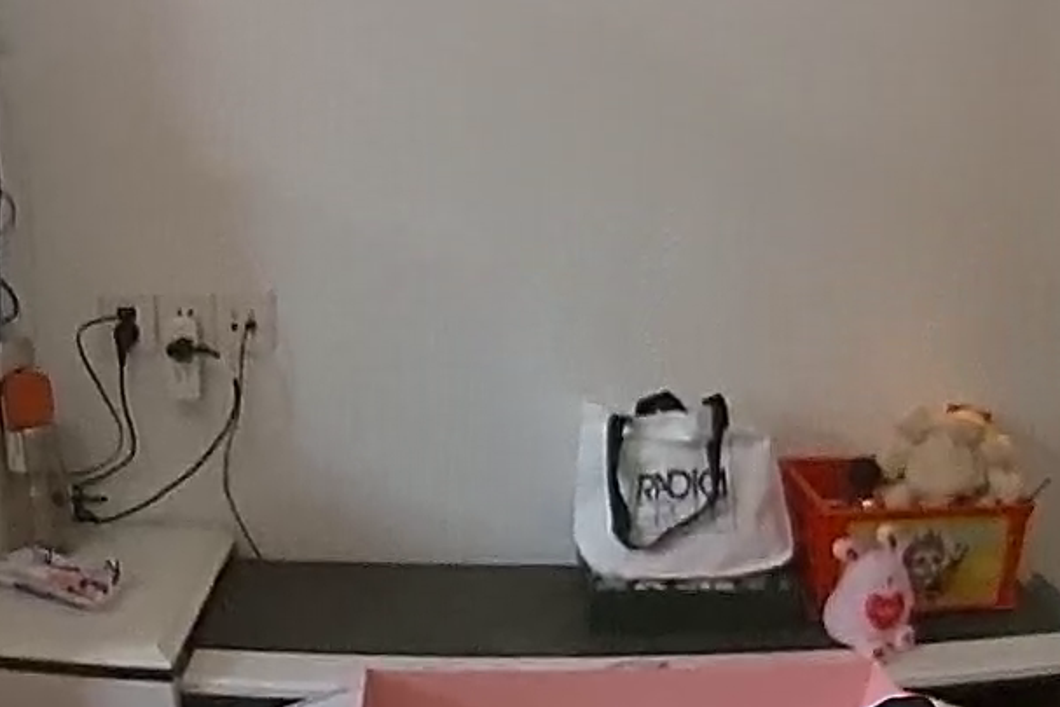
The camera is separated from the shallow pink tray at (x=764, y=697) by 24.0 inches.
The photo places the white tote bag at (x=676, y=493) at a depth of 58.9 inches.
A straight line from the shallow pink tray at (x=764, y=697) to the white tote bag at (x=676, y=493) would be 35.5 inches long.
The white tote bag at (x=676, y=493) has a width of 11.4 inches.
